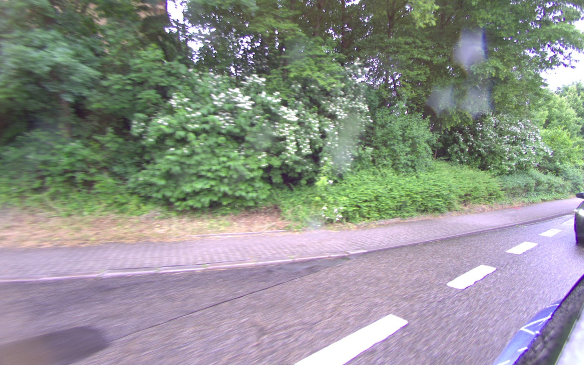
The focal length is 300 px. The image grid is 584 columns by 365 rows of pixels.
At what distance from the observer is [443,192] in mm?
10320

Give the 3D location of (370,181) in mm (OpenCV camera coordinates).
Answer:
(2457, 81, 9025)

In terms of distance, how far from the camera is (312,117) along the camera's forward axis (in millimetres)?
8510

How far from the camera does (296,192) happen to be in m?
8.62

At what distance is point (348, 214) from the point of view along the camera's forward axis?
8.87 metres

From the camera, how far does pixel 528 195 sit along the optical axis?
48.5 ft

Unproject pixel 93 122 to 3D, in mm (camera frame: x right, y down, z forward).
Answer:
(-5380, -1500, 8334)

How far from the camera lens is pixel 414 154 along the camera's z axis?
1076 cm

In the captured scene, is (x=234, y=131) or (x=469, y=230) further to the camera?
(x=469, y=230)

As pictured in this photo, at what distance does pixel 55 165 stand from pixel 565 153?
95.5 feet

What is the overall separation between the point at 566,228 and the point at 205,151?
409 inches

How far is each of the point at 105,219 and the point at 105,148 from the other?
178 cm

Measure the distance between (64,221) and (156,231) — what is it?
6.94ft

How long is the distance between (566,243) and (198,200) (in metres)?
8.62

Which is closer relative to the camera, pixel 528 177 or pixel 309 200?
pixel 309 200

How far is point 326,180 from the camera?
8650 mm

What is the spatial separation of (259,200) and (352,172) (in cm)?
336

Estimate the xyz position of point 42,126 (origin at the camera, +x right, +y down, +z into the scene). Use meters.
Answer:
(-6.55, -1.35, 8.06)

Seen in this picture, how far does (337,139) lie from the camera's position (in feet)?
28.8

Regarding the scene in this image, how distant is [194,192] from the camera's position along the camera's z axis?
24.9 ft

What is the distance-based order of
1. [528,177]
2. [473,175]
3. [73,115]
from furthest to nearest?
[528,177] > [473,175] > [73,115]

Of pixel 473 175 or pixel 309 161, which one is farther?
pixel 473 175

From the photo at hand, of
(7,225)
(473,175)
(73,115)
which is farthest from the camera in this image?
(473,175)
